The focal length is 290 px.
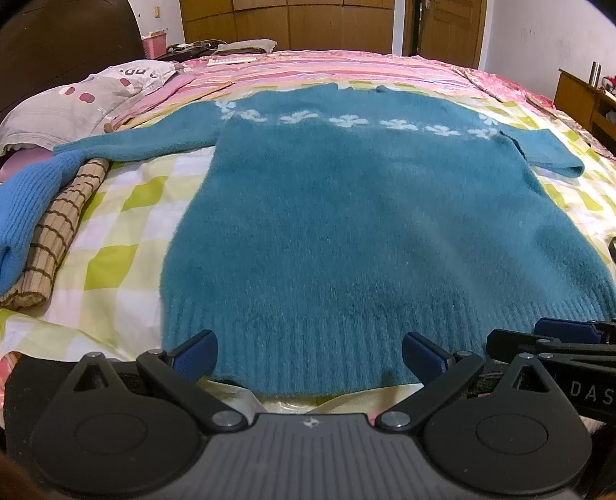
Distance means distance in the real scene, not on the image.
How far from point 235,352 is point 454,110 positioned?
1.678ft

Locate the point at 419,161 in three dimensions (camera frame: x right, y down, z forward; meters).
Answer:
(0.124, -0.120, 0.296)

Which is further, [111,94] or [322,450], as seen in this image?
[111,94]

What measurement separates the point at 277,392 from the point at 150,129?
0.452 m

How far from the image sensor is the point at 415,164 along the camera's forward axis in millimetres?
291

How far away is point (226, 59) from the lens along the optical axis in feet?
3.175

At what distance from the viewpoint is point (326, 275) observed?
0.660ft

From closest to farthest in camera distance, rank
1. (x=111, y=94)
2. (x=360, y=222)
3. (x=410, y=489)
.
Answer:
(x=410, y=489) < (x=360, y=222) < (x=111, y=94)

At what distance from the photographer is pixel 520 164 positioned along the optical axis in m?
0.295

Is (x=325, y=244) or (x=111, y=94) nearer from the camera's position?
(x=325, y=244)

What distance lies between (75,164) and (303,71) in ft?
2.200

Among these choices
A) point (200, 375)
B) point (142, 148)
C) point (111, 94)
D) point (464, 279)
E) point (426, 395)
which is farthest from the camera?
point (111, 94)

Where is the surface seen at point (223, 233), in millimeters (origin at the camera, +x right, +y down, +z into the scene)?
(-71, -27, 227)

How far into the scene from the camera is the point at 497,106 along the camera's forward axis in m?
0.534

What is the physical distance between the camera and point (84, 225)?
0.884ft

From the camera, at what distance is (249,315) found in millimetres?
184

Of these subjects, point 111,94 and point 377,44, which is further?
point 377,44

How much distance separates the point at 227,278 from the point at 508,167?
0.363 meters

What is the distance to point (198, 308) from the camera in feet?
0.599

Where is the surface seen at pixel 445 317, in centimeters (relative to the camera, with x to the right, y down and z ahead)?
(9.1, 3.4, 17.6)

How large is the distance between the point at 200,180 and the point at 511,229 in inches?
13.03

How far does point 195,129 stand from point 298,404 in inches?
14.93

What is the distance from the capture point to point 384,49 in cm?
177.7
